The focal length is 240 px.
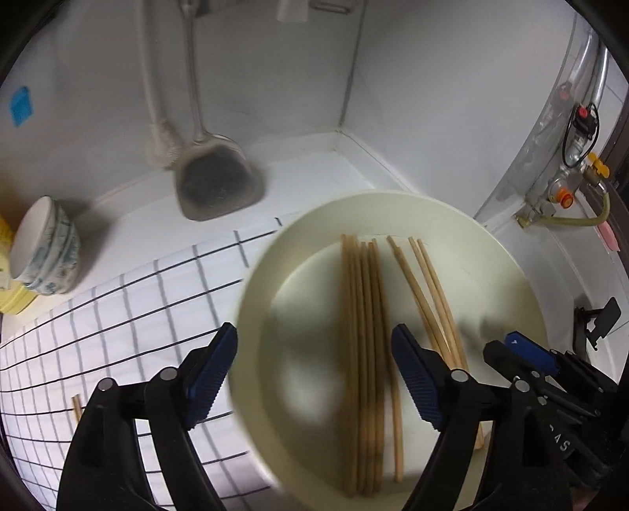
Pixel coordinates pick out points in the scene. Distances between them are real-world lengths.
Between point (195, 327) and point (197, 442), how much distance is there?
0.113 meters

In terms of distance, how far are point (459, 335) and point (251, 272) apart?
0.208 m

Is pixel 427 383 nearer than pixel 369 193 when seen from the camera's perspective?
Yes

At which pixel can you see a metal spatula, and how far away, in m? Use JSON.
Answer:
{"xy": [216, 184], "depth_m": 0.243}

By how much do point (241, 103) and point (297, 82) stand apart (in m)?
0.084

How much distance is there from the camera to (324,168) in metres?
0.361

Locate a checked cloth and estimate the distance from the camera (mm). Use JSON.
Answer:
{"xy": [129, 314], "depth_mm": 196}

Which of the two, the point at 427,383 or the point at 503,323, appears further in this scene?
the point at 503,323

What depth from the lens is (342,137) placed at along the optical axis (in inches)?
14.50

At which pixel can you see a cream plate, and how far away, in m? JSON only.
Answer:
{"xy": [298, 275], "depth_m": 0.225}

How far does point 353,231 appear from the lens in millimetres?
246

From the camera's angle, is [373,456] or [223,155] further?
[223,155]

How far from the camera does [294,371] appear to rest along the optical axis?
0.179m

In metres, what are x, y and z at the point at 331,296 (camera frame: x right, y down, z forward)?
(0.016, 0.031, 0.218)

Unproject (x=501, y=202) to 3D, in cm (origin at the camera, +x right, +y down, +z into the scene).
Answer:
(25.6, -8.2, 24.9)

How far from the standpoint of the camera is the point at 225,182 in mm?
247

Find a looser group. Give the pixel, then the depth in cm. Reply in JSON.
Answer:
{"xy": [435, 292], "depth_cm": 22.7}

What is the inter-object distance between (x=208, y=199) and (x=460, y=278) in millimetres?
305

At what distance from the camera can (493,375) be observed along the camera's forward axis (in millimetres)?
184

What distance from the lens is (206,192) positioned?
24.3 cm

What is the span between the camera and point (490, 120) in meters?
0.158
